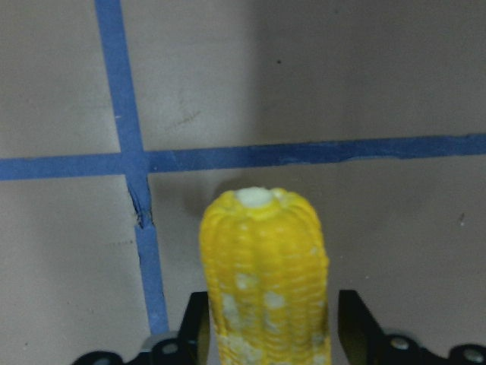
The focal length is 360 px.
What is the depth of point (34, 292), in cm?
18.1
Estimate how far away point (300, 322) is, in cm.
13.6
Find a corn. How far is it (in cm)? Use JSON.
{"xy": [266, 262], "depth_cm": 12.9}
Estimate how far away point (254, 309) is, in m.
0.135
